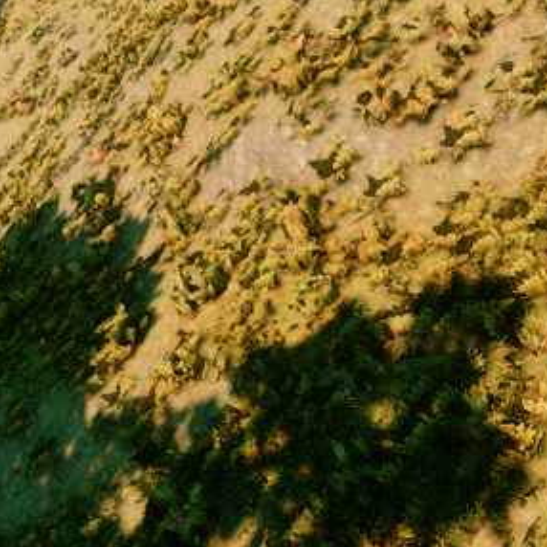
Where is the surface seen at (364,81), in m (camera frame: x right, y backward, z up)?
(1.12, -8.12, 2.38)

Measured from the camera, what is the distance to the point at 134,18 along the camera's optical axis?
622 inches

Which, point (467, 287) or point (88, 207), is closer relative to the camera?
point (467, 287)

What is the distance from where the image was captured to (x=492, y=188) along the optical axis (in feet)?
21.3

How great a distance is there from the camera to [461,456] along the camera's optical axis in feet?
15.7

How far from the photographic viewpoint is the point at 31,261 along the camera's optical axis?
36.6ft

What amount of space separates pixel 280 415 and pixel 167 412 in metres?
1.44

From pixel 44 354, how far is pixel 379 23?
636 centimetres

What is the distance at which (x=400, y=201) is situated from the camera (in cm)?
698

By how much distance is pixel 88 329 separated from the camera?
325 inches

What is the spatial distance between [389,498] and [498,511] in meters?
0.83

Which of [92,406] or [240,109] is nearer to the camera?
[92,406]

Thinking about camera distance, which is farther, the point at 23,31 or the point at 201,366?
the point at 23,31

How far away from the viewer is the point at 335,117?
8.09 metres

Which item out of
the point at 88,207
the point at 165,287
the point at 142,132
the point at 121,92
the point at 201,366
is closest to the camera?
the point at 201,366

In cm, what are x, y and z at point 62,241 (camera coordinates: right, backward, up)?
(-386, -1099, 53)

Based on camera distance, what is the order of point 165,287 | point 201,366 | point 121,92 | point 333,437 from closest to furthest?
1. point 333,437
2. point 201,366
3. point 165,287
4. point 121,92

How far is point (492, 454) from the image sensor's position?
4.70 m

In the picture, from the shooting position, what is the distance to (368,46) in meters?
8.48

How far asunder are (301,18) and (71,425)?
677 cm

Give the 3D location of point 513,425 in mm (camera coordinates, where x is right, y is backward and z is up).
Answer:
(1775, -4589, -1154)

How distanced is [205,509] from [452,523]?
2.21m

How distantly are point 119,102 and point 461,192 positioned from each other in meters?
8.50
